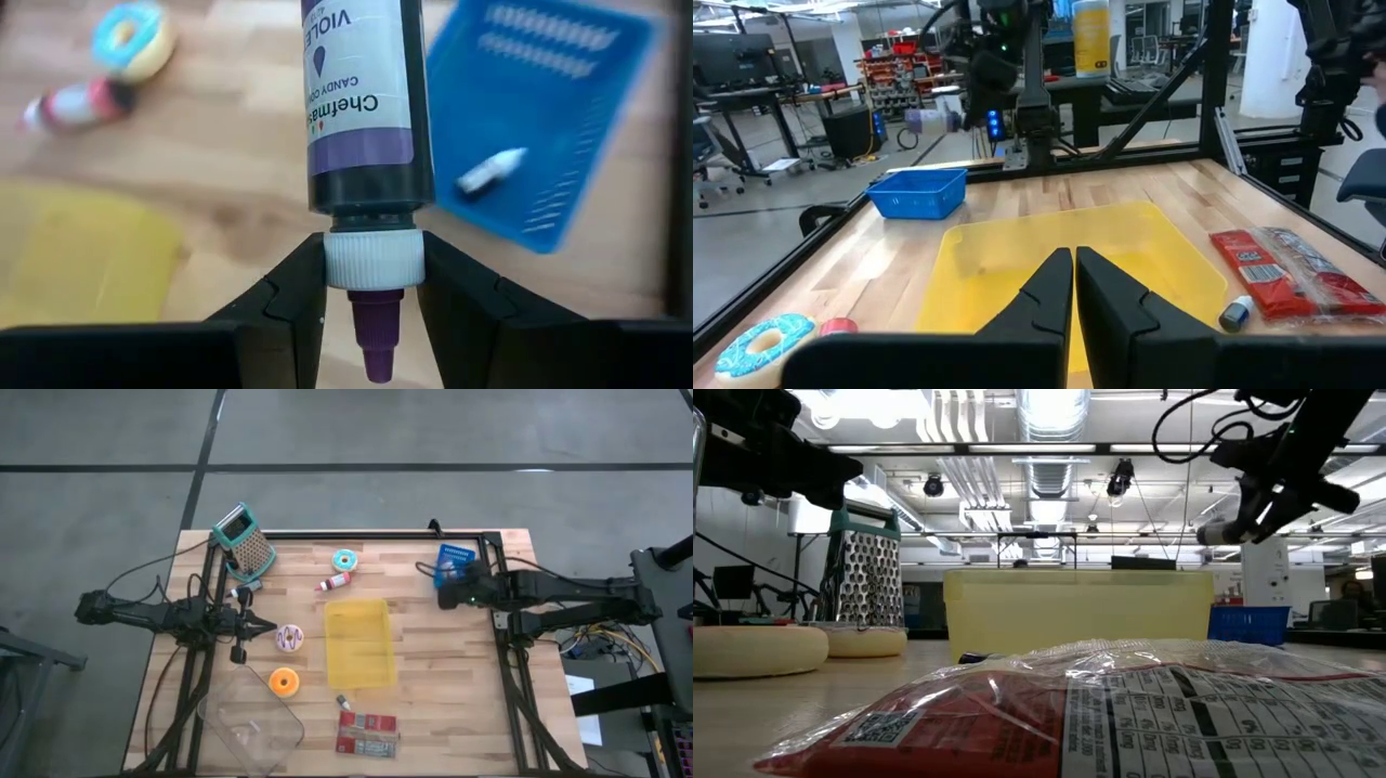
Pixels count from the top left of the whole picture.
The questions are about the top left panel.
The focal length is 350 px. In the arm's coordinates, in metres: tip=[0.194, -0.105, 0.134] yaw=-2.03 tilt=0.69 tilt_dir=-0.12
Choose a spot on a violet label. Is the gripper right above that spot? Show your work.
Violet label: pixel (363, 103)
Where the gripper would land: (376, 254)
Offset right in the image ≈ 0.003 m
Offset up in the image ≈ 0.035 m
Image right, in the arm's axes = (cos(yaw), sin(yaw)) = (cos(-2.03), sin(-2.03)) = (-0.443, -0.896)
Image up, in the arm's axes = (-sin(yaw), cos(yaw)) = (0.896, -0.443)
Move = offset right × image right + offset up × image up = 0.003 × (-0.443, -0.896) + 0.035 × (0.896, -0.443) = (0.030, -0.018) m
New position = tip + move = (0.194, -0.105) + (0.030, -0.018) = (0.224, -0.123) m
Length of the move = √(0.030² + (-0.018)²) = 0.035 m
Lined up (within 0.02 m)? 0.035 ≥ 0.02, so no
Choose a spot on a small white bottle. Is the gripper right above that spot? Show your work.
Small white bottle: pixel (490, 170)
Where the gripper would land: (376, 254)
Offset right in the image ≈ 0.057 m
Offset up in the image ≈ 0.070 m
Image right, in the arm's axes = (cos(yaw), sin(yaw)) = (cos(-2.03), sin(-2.03)) = (-0.443, -0.896)
Image up, in the arm's axes = (-sin(yaw), cos(yaw)) = (0.896, -0.443)
Move = offset right × image right + offset up × image up = 0.057 × (-0.443, -0.896) + 0.070 × (0.896, -0.443) = (0.037, -0.082) m
New position = tip + move = (0.194, -0.105) + (0.037, -0.082) = (0.231, -0.187) m
Length of the move = √(0.037² + (-0.082)²) = 0.090 m
Lined up (within 0.02 m)? 0.090 ≥ 0.02, so no
